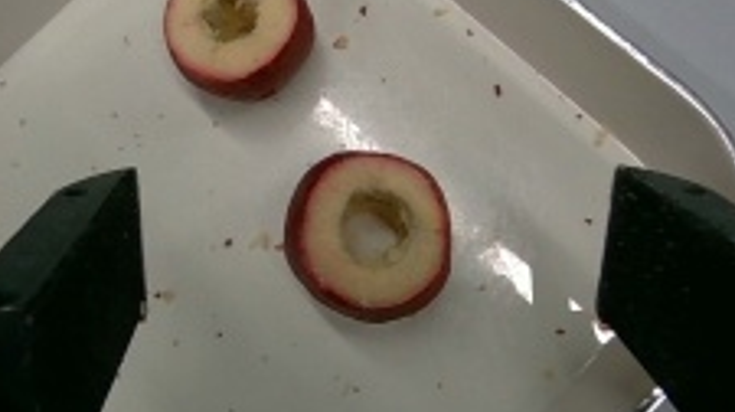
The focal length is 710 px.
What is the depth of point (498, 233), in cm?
13.6
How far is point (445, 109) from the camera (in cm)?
14.4
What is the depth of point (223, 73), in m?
0.135
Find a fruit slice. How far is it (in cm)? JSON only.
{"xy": [364, 214], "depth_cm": 12.6}
